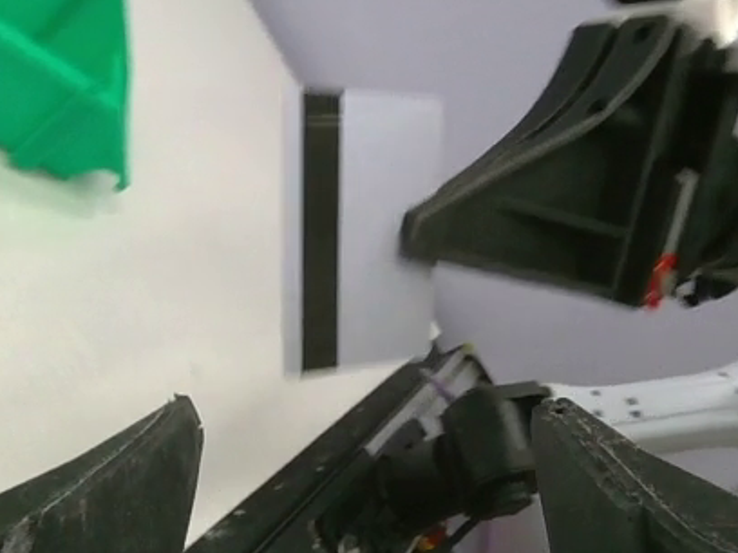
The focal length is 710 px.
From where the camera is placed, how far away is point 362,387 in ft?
2.02

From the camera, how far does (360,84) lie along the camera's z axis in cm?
82.9

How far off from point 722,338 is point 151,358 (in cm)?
58.3

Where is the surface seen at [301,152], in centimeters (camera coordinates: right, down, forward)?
(-2.0, -3.6, 21.3)

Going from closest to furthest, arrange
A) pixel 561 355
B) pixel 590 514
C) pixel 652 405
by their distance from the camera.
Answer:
pixel 590 514, pixel 652 405, pixel 561 355

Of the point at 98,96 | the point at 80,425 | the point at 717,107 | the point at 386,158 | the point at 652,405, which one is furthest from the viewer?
the point at 652,405

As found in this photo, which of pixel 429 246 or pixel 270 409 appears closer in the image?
pixel 429 246

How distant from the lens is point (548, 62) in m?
0.74

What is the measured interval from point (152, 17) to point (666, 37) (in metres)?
0.52

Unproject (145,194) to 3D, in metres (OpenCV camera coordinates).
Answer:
(-0.157, -0.057, 0.512)

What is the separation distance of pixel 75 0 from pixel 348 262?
0.35m

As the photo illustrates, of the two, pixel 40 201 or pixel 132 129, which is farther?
pixel 132 129

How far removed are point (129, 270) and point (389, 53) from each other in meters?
0.46

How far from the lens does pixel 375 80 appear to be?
82.1 cm

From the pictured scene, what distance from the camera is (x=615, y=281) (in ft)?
0.80

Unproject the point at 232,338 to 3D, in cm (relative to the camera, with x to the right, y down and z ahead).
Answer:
(-9.7, 4.5, 50.8)

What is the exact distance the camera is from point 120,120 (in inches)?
16.38

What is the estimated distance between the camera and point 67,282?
0.41 m

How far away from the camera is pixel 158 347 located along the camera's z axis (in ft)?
1.46

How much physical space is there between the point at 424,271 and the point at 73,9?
363 mm

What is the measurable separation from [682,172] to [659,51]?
1.64 inches

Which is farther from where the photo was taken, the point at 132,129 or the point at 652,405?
the point at 132,129

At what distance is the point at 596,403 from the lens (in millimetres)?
494
